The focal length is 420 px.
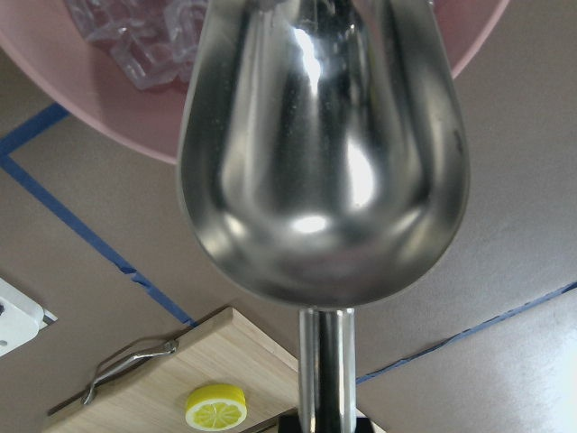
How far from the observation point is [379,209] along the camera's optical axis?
9.9 centimetres

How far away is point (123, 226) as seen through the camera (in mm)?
305

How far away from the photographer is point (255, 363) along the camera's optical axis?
39.5 cm

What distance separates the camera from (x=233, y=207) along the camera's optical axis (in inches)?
4.10

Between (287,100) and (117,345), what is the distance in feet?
1.166

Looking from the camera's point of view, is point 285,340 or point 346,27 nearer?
point 346,27

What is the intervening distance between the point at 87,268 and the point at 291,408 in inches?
10.36

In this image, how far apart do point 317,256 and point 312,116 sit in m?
0.033

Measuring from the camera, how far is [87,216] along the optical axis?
296 mm

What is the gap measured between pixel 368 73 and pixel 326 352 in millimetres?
70

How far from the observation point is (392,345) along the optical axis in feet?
1.446

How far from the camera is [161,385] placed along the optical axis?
15.43 inches

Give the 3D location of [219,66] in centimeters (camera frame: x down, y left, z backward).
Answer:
(-3.5, 1.7, -9.9)

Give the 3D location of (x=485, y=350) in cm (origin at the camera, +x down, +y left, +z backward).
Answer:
(15.4, -22.2, -47.2)

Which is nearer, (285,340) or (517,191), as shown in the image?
(517,191)

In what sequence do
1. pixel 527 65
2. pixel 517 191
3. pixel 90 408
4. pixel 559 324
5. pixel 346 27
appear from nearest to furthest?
pixel 346 27 < pixel 527 65 < pixel 517 191 < pixel 90 408 < pixel 559 324

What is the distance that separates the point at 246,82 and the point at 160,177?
0.683 feet

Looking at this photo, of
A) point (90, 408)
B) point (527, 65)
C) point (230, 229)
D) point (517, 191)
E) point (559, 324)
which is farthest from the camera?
point (559, 324)

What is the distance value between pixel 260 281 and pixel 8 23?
0.426ft

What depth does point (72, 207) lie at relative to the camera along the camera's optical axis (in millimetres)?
290

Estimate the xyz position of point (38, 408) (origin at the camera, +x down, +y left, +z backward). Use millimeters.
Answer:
(192, 250, -412)

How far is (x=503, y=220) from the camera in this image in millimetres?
360

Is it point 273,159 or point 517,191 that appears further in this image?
point 517,191
